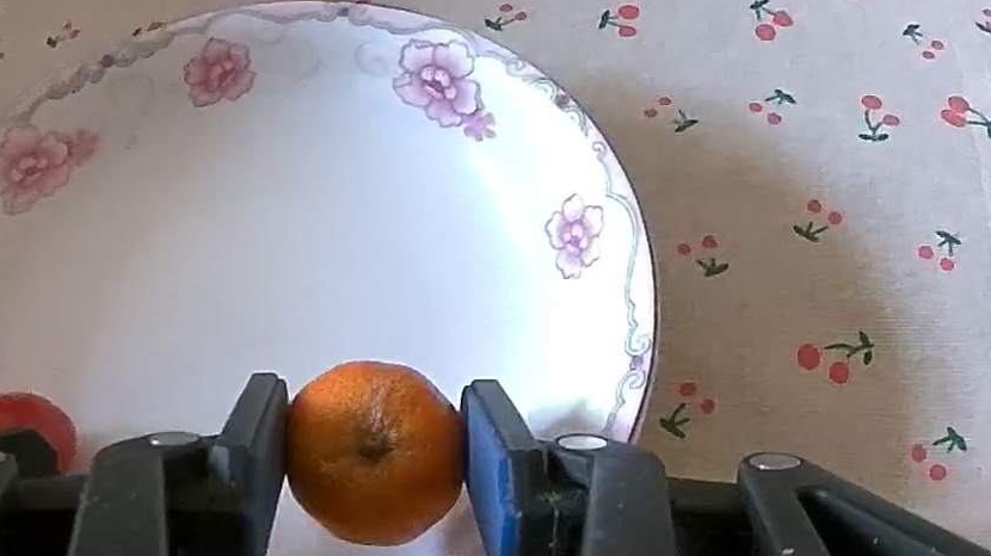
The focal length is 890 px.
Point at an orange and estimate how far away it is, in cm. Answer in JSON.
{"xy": [375, 448], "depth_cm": 13.0}
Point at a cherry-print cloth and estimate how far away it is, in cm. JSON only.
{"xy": [959, 238], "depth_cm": 19.3}
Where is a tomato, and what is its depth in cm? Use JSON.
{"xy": [11, 409], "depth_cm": 17.7}
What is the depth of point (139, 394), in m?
0.209
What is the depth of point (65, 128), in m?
0.242
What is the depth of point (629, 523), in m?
0.078
